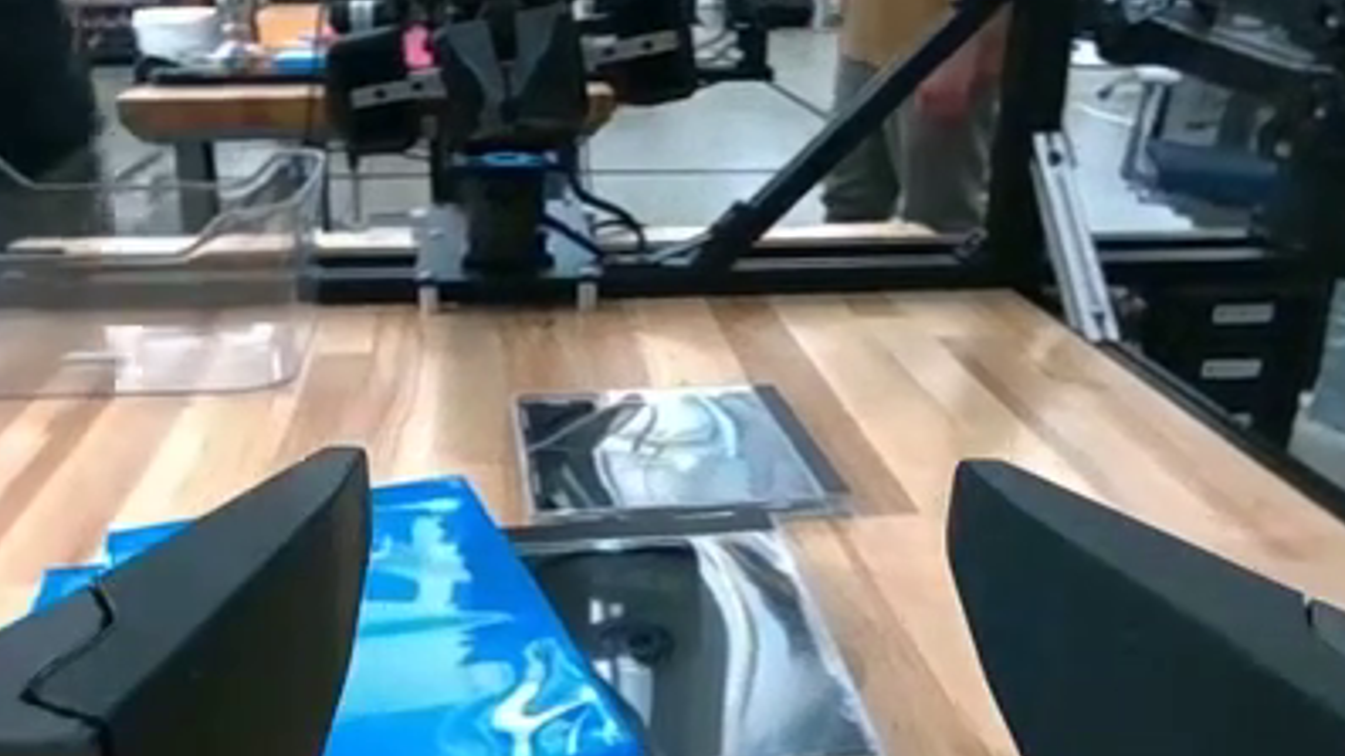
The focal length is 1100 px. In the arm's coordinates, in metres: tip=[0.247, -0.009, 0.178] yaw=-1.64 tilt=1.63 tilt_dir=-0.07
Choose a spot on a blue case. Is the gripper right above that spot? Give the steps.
Blue case: pixel (482, 733)
Spot straight below the gripper: below the picture
Offset right in the picture ~ -0.039 m
Offset up in the picture ~ 0.150 m
Picture right, in the arm's axes = (cos(yaw), sin(yaw)) = (cos(-1.64), sin(-1.64)) = (-0.069, -0.998)
Picture up, in the arm's axes = (-sin(yaw), cos(yaw)) = (0.998, -0.069)
Move = offset right * picture right + offset up * picture up = -0.039 * (-0.069, -0.998) + 0.150 * (0.998, -0.069) = (0.152, 0.029) m
New position = tip + move = (0.247, -0.009) + (0.152, 0.029) = (0.399, 0.020) m
Length of the move = sqrt(0.152**2 + 0.029**2) = 0.155 m
Lined up (within 0.02 m)? 0.155 >= 0.02, so no
